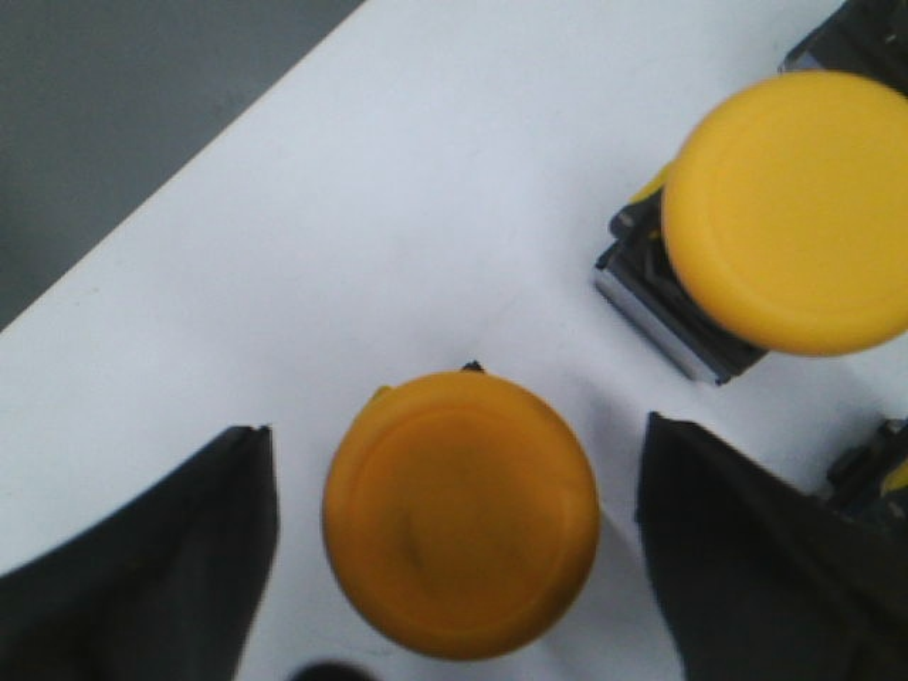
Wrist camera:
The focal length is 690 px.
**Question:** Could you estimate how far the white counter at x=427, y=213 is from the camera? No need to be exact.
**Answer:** 17 cm.

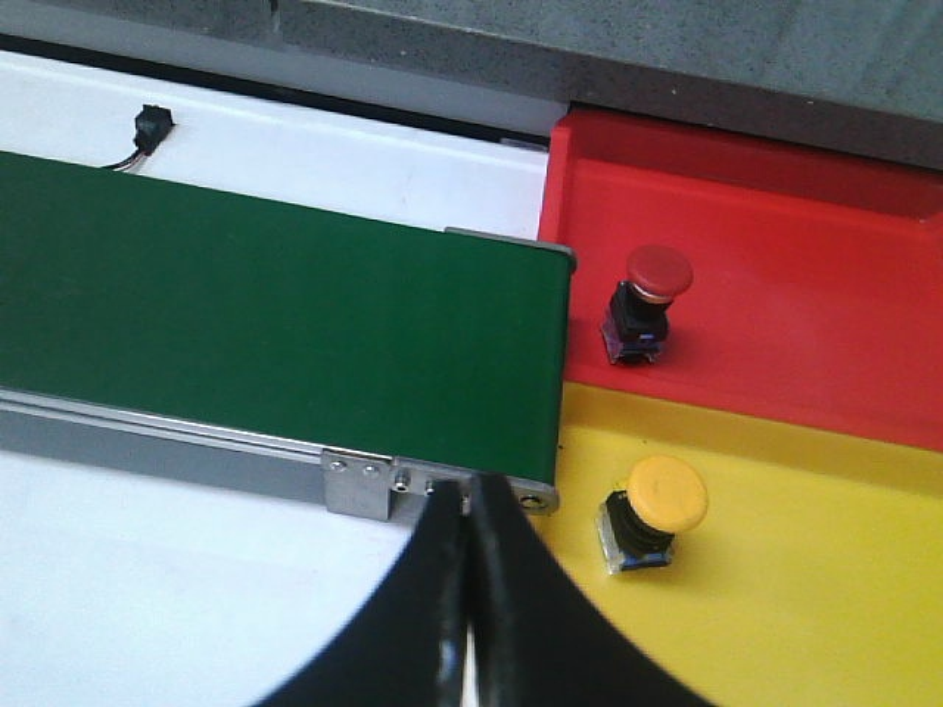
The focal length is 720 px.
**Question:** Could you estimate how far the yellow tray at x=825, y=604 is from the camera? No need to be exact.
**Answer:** 39 cm.

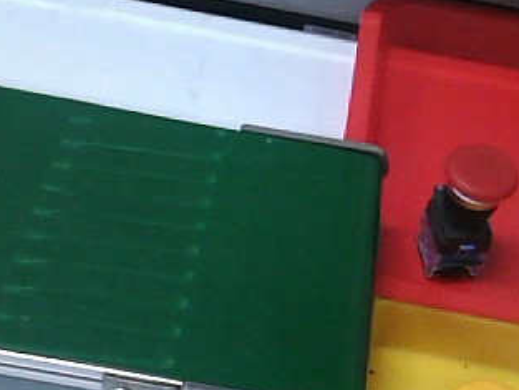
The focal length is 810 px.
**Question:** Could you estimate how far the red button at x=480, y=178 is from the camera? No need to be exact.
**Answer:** 41 cm.

